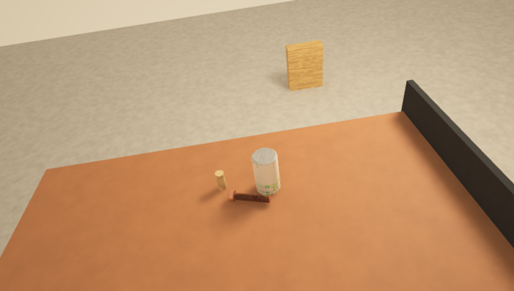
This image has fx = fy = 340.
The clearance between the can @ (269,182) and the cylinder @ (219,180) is 8.5 cm.
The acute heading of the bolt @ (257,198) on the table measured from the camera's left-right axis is 12 deg.
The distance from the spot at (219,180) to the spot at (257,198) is 11.7 cm.
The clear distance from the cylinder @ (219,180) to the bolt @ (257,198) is 3.1 cm.
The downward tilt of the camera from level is 39 deg.
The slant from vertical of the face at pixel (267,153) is 90 deg.
